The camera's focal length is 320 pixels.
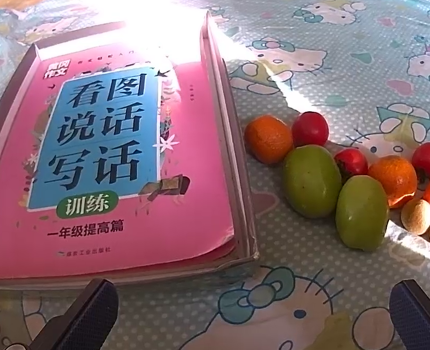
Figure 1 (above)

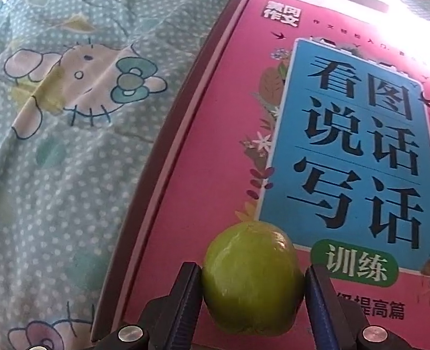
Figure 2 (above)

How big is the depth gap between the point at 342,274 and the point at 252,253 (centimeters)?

4

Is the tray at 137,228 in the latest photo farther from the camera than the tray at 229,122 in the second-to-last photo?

No.

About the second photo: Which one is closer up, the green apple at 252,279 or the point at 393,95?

green apple at 252,279

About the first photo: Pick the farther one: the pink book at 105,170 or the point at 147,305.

pink book at 105,170

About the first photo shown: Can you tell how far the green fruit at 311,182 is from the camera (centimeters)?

21

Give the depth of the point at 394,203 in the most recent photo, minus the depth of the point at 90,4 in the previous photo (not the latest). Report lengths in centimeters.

-30

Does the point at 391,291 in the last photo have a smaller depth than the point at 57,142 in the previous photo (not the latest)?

Yes.

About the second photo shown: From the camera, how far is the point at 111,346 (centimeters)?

7

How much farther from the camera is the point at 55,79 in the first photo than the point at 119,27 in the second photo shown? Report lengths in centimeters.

9

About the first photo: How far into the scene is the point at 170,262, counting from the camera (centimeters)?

19

